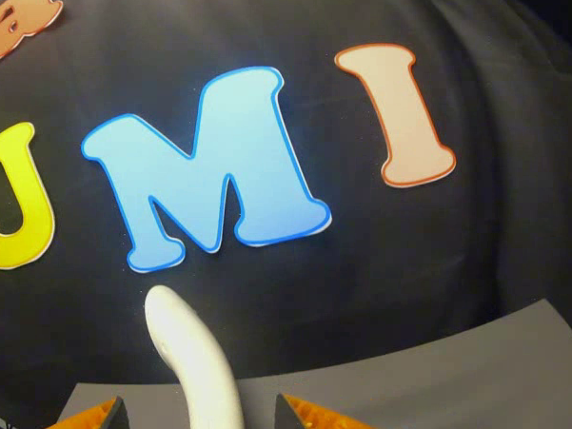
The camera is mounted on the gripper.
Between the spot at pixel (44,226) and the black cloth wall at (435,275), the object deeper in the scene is the black cloth wall at (435,275).
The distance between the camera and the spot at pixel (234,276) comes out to 516 mm.
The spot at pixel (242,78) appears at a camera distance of 455 mm.
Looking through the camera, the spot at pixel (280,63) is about 458 mm away.
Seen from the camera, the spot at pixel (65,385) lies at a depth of 513 mm.
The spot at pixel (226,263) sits 510 mm from the camera.
